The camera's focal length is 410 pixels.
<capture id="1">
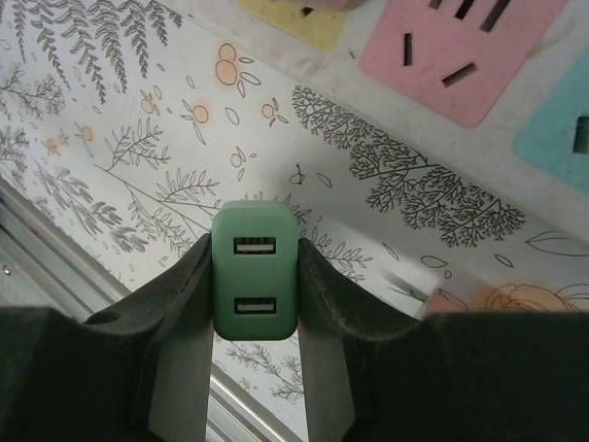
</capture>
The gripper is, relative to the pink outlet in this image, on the left.
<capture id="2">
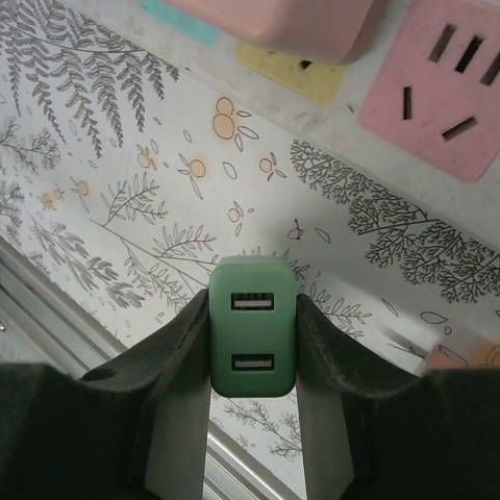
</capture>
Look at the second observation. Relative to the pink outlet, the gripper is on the left.
